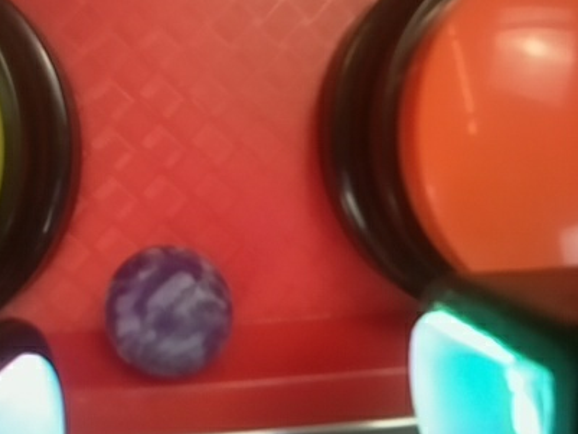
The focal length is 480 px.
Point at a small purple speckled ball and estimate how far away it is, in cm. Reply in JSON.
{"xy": [167, 312], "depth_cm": 8.7}
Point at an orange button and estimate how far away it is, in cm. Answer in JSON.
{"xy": [555, 108], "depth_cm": 8.4}
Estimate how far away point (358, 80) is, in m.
0.100
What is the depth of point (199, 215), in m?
0.111
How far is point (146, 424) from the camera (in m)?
0.098
